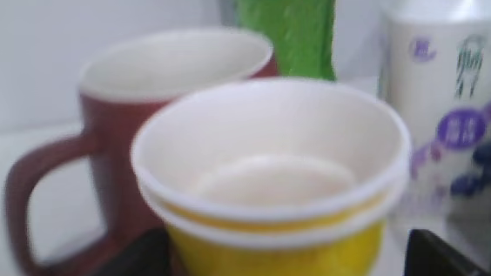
Move the end effector until it points at the bottle @ (463, 20) — how far in each direction, sideways and vertical, in inches? Round it. Use signs: + is right and down.
[+3, -2]

Distance the end effector must still advance to draw even with the cup @ (146, 72), in inches? Round it.
4

Is the cup @ (146, 72) on the left or right of the gripper as seen in the photo?
left

